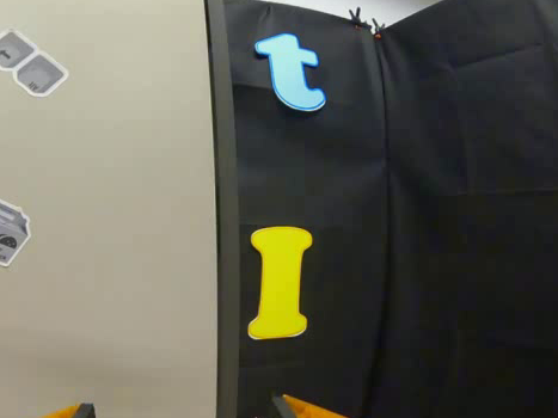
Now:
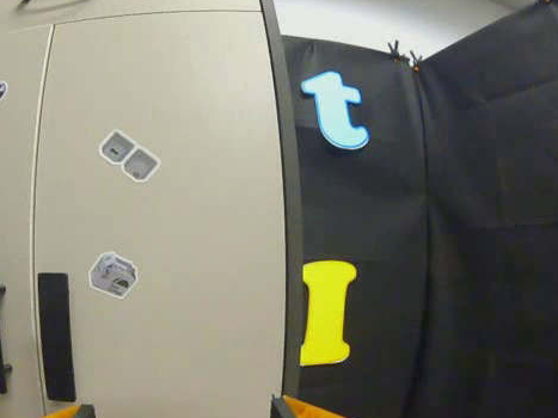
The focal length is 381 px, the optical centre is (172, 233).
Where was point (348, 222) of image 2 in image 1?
[302, 187]
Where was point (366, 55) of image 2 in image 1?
[325, 20]
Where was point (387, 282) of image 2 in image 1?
[345, 251]
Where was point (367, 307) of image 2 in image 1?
[324, 277]
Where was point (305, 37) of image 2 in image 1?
[261, 0]
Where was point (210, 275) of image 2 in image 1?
[127, 229]
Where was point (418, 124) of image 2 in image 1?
[379, 90]
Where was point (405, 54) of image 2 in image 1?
[367, 21]
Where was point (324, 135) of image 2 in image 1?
[277, 96]
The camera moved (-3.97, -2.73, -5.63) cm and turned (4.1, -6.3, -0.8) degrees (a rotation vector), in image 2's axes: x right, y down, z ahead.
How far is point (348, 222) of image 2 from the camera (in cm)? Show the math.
Match in image 1: (302, 187)
Lens distortion: too large to triangulate
Estimated depth ≈ 98.9 cm
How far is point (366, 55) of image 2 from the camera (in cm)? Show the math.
Match in image 1: (325, 20)
Lens distortion: too large to triangulate
Estimated depth ≈ 107.4 cm
